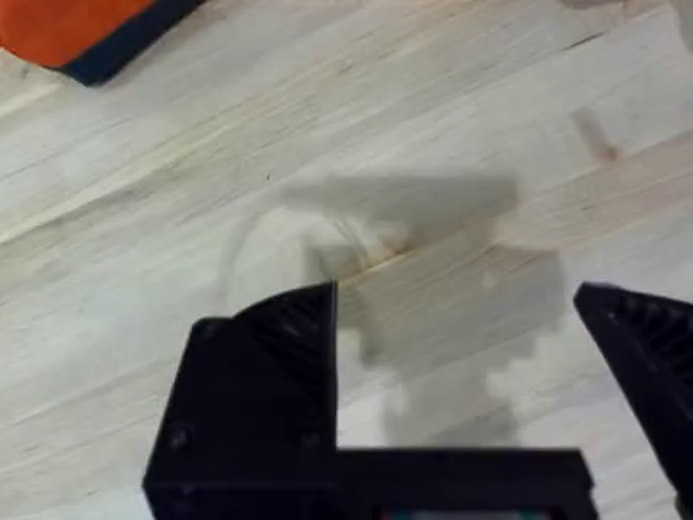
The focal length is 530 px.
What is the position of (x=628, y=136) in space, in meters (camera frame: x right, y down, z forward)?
(0.209, -0.091, 0.394)

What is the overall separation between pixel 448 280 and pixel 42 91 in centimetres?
35.8

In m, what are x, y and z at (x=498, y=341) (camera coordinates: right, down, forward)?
(0.116, 0.062, 0.402)

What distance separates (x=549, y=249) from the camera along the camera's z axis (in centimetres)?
39.8

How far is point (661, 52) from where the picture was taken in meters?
0.392

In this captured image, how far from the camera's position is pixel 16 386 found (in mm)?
426

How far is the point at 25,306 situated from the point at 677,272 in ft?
1.671

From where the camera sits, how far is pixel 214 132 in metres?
0.413

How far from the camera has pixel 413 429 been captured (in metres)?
0.407

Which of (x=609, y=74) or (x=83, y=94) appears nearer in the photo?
(x=609, y=74)

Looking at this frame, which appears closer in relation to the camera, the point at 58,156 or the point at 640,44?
the point at 640,44

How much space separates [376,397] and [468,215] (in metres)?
0.157

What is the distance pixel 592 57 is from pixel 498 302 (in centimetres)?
19.5

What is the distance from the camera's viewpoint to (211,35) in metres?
0.413

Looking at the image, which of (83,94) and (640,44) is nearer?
(640,44)

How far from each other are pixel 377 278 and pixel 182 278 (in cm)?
15.5

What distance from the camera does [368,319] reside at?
408mm

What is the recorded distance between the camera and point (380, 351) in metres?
0.407

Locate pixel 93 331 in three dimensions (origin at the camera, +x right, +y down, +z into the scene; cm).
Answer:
(-20.5, 5.8, 42.1)

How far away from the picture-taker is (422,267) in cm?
40.4

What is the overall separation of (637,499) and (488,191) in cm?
25.8
